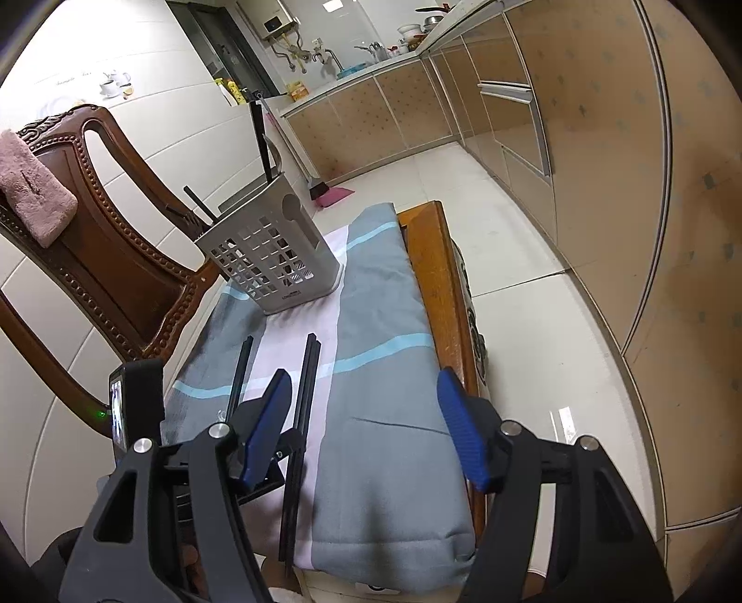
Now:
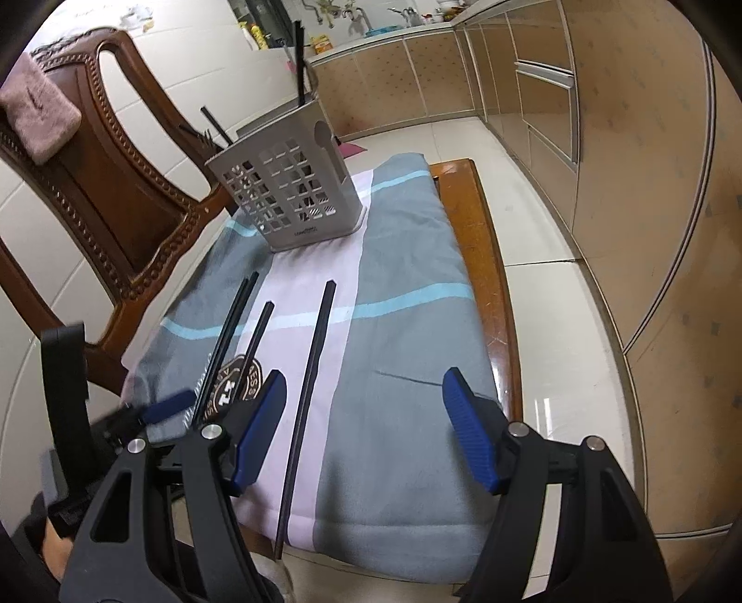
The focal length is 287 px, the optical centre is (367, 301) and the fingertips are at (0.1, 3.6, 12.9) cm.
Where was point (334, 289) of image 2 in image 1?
[318, 348]
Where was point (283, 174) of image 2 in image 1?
[262, 247]
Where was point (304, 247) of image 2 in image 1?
[291, 309]
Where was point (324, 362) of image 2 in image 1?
[313, 413]
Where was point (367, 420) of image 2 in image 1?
[349, 460]
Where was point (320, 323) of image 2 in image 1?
[304, 379]
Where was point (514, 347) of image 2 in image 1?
[471, 384]
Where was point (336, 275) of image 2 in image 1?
[319, 334]
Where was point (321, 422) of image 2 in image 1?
[312, 463]
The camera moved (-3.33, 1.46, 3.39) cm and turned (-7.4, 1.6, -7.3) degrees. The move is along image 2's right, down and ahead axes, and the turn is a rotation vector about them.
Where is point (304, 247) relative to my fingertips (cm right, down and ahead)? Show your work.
Same point in image 1: (291, 309)
Lens distortion: small
Corrected for the turn = (291, 309) rotated by (7.4, -1.6, 7.3) degrees = (284, 261)
Parallax in x = 284 - 304 = -20 px
Pixels from centre = 284 - 367 = -83 px
Depth = (focal length * move right - pixels from centre * move ahead) / parallax = (287 * (-3.33) - (-83) * 3.39) / (-20) = (-955.71 - (-281.37)) / (-20) = -674.34 / (-20) = 33.7 cm
Right of the camera ~ -7.7 cm
Down from the camera ~ -6.5 cm
From the fingertips = (right, down, depth) - fingertips = (-7.7, -6.5, 33.7) - (0.1, 3.6, 12.9) = (-7.8, -10.1, 20.8) cm
If I closed now, would that point be between the fingertips? no
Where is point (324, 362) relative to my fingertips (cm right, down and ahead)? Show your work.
Same point in image 1: (313, 413)
Lens distortion: too large to triangulate
Estimated depth ~ 21.5 cm
Right of the camera ~ -3.3 cm
Down from the camera ~ 4.7 cm
From the fingertips = (right, down, depth) - fingertips = (-3.3, 4.7, 21.5) - (0.1, 3.6, 12.9) = (-3.4, 1.1, 8.6) cm
If I closed now, would that point be between the fingertips? no
